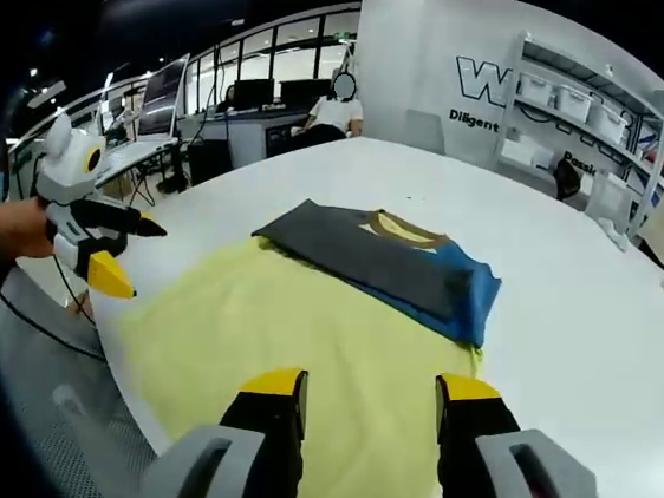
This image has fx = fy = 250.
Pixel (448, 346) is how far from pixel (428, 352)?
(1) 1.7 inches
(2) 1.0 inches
2
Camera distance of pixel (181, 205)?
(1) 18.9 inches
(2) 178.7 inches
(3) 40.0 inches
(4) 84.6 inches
1
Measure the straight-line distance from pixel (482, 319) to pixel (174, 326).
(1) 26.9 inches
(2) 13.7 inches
2
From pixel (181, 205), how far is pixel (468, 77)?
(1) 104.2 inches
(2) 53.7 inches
1
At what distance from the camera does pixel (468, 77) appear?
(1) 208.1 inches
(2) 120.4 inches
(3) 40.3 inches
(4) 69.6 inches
4
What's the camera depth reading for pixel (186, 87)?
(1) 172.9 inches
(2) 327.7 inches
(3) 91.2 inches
1
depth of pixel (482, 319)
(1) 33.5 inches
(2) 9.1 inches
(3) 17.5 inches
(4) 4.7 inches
2
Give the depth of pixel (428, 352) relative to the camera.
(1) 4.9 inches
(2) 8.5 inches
2
